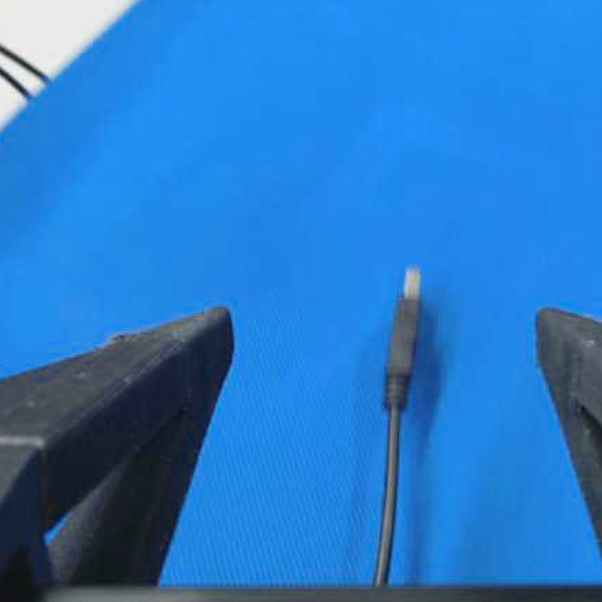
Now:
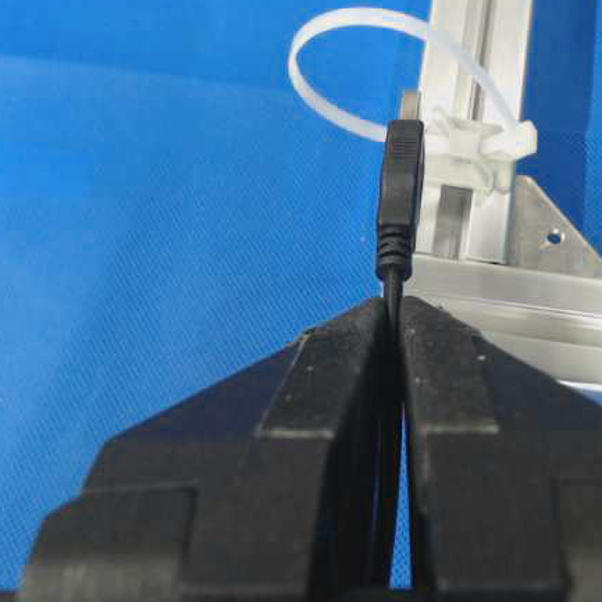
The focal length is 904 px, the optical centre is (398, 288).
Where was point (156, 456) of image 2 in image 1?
on the gripper
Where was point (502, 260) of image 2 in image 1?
out of view
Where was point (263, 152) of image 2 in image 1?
out of view
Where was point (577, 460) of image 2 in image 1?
on the gripper
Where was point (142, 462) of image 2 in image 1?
on the gripper
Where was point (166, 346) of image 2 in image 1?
out of view
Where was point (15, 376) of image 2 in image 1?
out of view
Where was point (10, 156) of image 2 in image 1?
out of view
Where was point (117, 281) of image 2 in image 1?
out of view
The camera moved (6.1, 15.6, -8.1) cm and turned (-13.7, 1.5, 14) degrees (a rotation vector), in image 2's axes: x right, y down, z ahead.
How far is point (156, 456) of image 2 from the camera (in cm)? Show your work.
Same point in image 1: it moves with the camera, so can't triangulate
Depth by eye ≈ 7.8 cm
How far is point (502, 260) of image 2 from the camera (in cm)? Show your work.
Same point in image 1: out of view, so can't triangulate
Depth by eye ≈ 22.9 cm
